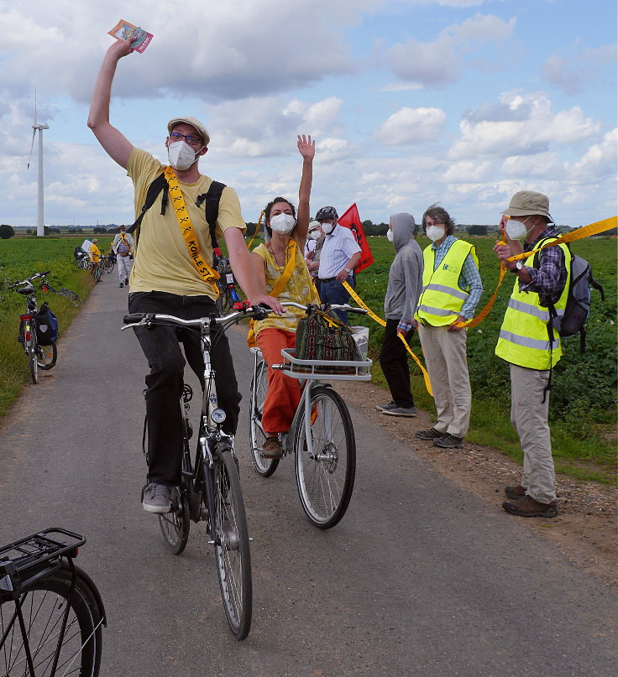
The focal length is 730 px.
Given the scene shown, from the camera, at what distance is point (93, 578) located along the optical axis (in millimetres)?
3994

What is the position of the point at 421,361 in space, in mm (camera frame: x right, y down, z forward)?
(1698, 341, 10906)

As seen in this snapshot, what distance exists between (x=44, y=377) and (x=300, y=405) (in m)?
6.42

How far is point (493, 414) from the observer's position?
830 centimetres

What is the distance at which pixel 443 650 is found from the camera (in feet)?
10.9

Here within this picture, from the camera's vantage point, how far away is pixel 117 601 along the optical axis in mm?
3756

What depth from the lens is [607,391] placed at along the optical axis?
27.8 ft

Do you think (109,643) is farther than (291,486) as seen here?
No

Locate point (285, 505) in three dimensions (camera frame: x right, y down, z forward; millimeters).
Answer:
(-174, 1215, 5273)

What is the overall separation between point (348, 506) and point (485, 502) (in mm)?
1241

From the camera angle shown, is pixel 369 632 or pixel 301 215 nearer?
pixel 369 632

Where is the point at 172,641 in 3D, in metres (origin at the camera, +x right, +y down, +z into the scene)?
(-0.63, 1.41, 3.37)

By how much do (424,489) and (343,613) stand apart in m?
2.17

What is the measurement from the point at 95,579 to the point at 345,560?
1432 millimetres

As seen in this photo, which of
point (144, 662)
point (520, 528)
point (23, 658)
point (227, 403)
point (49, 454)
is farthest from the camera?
point (49, 454)

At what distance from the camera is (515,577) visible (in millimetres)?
4117

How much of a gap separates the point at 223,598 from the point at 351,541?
1.28 meters

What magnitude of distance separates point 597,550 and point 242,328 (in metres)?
12.2

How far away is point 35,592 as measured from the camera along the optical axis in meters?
2.44

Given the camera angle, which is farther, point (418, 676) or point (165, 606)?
point (165, 606)

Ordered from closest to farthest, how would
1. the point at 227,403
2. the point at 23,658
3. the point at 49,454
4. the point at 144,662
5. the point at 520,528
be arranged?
the point at 23,658 → the point at 144,662 → the point at 227,403 → the point at 520,528 → the point at 49,454

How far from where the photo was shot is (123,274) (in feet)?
90.0

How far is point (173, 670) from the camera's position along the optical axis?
313cm
